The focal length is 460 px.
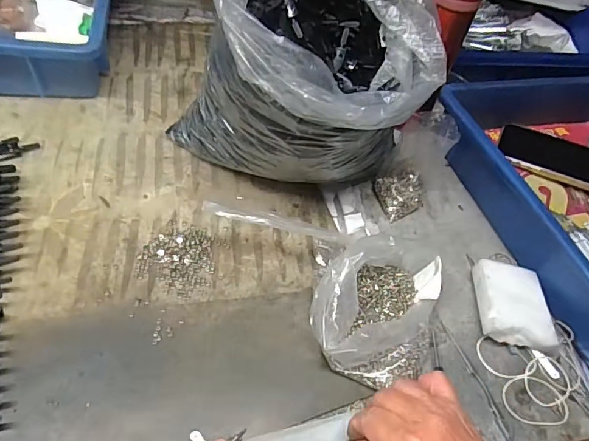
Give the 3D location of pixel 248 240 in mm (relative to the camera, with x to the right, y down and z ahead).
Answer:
(-45, 19, 448)

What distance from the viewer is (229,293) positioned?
41.1 centimetres

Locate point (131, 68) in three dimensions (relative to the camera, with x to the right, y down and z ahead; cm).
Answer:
(-20.1, -18.8, 57.4)

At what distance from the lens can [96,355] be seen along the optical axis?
359 mm

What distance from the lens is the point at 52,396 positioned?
338 millimetres

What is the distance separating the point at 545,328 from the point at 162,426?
0.33 meters

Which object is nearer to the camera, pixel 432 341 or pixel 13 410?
pixel 13 410

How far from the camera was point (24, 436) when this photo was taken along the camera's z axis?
320mm

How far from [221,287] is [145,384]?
3.97 inches

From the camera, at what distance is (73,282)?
1.305 ft

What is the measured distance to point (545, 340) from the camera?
0.39 meters

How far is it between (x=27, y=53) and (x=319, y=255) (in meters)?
0.35

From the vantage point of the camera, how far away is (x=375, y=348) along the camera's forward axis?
373mm

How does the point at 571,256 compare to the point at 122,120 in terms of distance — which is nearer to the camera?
the point at 571,256

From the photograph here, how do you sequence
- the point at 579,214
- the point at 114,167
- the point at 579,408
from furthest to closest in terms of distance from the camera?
the point at 579,214 → the point at 114,167 → the point at 579,408

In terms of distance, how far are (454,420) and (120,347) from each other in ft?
0.83

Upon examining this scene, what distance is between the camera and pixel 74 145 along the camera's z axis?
1.606 ft

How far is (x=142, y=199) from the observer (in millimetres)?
461

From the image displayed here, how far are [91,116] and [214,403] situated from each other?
1.136 feet

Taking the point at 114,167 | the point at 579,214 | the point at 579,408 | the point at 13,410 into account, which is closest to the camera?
the point at 13,410

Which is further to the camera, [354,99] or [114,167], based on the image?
[114,167]

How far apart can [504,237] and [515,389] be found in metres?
0.16

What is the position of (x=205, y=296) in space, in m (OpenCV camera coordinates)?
(-0.078, 0.066, 0.405)
